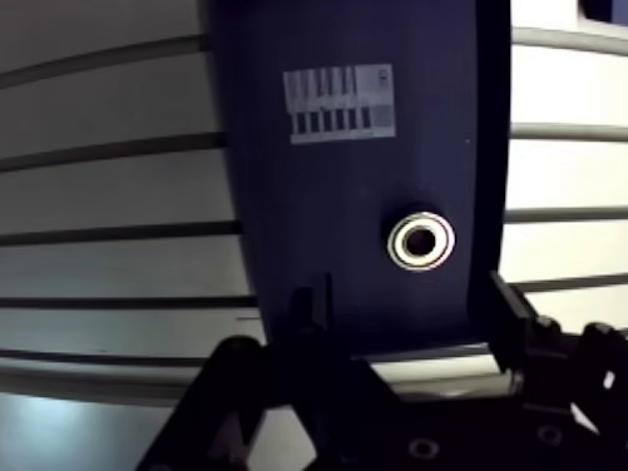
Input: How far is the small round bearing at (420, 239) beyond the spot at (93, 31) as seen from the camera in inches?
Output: The small round bearing at (420, 239) sits 1.7 inches further back.
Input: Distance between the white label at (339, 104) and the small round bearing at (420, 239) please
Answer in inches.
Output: ~3.3 inches
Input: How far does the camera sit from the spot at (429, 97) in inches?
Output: The camera is 8.5 inches from the spot at (429, 97).
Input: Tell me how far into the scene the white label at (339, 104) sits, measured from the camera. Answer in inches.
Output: 8.6 inches, roughly.
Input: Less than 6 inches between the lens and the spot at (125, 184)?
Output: no
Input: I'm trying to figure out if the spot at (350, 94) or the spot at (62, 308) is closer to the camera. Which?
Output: Looks like the spot at (350, 94).
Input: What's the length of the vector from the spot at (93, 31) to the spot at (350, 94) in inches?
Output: About 5.2 inches.
